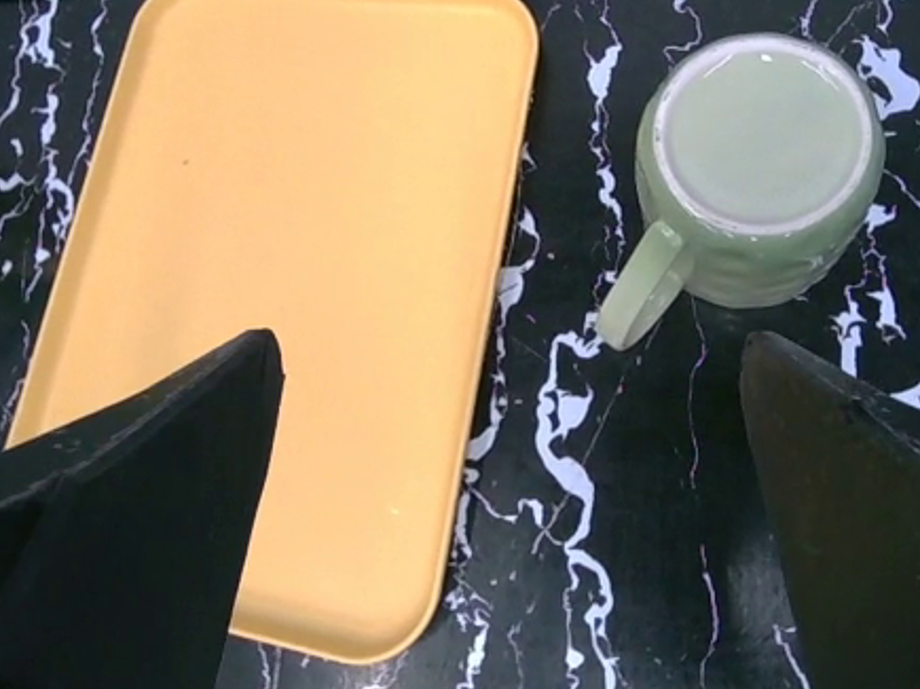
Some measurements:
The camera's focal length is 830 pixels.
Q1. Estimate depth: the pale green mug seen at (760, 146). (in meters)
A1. Approx. 0.274 m

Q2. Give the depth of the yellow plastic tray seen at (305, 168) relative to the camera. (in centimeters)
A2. Approx. 40.3 cm

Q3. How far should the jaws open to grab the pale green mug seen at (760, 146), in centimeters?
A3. Approx. 7.4 cm

